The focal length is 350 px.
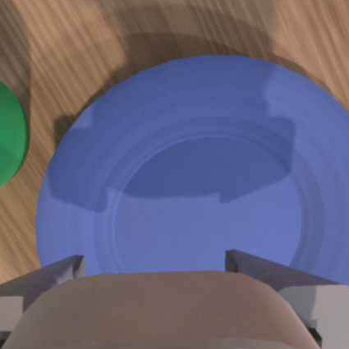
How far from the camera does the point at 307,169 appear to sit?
0.682 ft

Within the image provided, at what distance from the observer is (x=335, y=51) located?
7.95 inches

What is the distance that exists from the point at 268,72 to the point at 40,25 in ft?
0.406

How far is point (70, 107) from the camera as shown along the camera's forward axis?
0.196 metres

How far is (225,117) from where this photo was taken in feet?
0.645

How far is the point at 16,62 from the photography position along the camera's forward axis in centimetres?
18.8

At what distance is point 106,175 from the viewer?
197 millimetres

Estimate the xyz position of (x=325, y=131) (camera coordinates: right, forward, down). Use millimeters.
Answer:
(83, 198, -24)

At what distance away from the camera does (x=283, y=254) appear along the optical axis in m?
0.224

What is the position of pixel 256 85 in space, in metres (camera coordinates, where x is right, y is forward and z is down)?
(0.043, 0.189, -0.047)

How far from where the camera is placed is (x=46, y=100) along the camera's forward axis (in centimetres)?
19.4

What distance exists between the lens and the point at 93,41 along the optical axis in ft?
0.621

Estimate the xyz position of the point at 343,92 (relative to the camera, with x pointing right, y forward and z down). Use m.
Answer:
(0.097, 0.208, -0.048)
